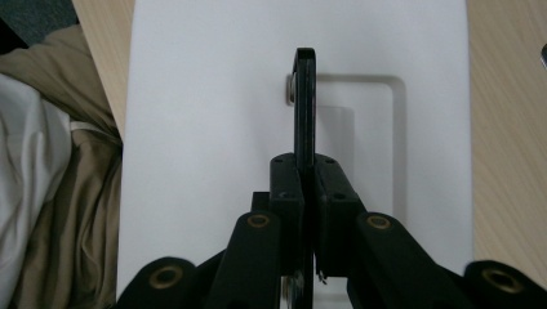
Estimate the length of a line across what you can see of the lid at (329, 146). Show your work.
Physical size: about 21.8 cm
Endpoints: (124, 146), (470, 146)
Size in the image = 470 - 124 = 346 px
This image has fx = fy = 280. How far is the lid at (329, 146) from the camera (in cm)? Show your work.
Depth = focal length * physical size / size in the image = 280 * 21.8 / 346 = 17.6 cm
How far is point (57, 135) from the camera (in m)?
0.363
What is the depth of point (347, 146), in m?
0.179
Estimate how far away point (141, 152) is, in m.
0.178
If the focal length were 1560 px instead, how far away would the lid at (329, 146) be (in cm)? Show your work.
Depth = focal length * physical size / size in the image = 1560 * 21.8 / 346 = 98.3 cm
